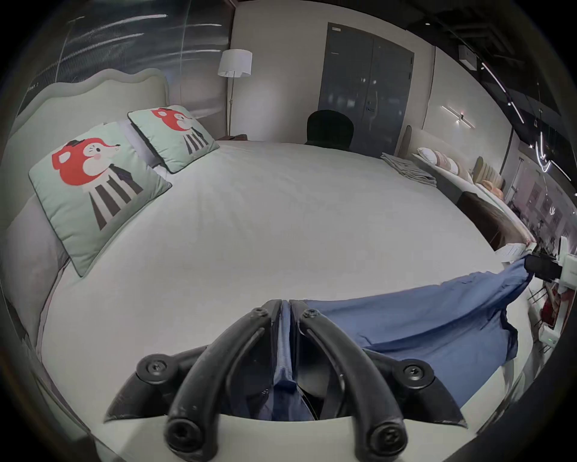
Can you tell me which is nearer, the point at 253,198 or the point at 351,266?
the point at 351,266

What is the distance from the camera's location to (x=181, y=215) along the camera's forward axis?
378mm

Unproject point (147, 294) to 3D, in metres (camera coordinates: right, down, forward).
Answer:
(-0.243, 0.109, 0.213)

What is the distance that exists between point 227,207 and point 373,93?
2.84 metres

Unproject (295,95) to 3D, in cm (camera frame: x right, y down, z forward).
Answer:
(9.2, -192.0, 193.1)

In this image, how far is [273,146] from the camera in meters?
0.95

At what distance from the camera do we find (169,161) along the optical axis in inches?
22.30

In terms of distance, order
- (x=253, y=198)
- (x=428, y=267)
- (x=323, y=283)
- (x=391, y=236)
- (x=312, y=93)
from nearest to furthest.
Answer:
(x=323, y=283) < (x=428, y=267) < (x=391, y=236) < (x=253, y=198) < (x=312, y=93)

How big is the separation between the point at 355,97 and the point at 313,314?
9.488 feet

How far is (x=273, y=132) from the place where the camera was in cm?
226.7

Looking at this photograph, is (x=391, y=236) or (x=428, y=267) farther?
(x=391, y=236)

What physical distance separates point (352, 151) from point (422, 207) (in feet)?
7.64

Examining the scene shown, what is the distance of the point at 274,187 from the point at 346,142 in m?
1.41

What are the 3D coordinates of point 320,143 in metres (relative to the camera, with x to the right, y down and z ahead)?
(0.301, -0.847, 1.499)

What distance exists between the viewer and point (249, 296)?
0.805ft

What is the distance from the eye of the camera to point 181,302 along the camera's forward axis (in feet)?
0.72

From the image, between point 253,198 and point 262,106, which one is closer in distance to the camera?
point 253,198

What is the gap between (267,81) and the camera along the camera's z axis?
5.833 feet

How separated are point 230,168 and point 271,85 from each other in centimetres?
215.4

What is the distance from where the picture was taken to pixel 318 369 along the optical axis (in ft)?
0.20

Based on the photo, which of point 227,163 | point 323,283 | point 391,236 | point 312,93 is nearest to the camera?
point 323,283

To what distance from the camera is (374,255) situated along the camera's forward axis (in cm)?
33.5

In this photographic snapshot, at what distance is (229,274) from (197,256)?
0.08 m
